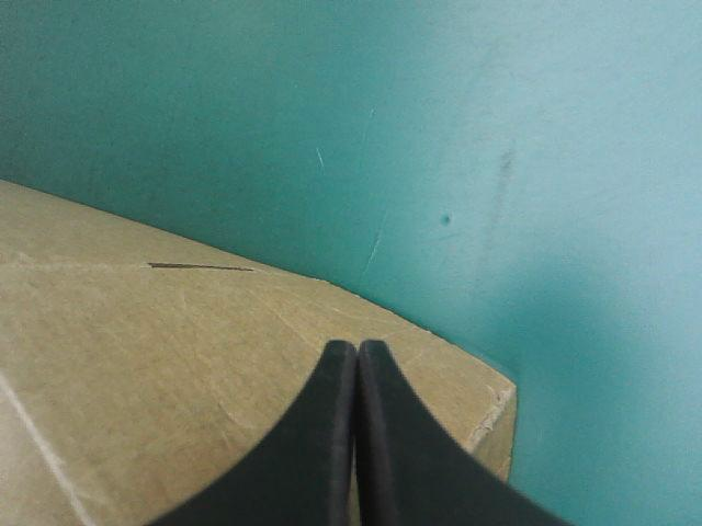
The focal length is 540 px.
Question: What's the distance to the point at x=180, y=26 from the camera position (millimetres)? No need to be exact.
Answer: I'd say 317 mm.

Question: What's the distance to the point at x=589, y=261 from the camera position (millimetres)? No need to be exact.
Answer: I'd say 230 mm.

Question: What's the distance to the point at x=513, y=164 from the camera position (millimetres)? No need to be exact.
Answer: I'd say 243 mm.

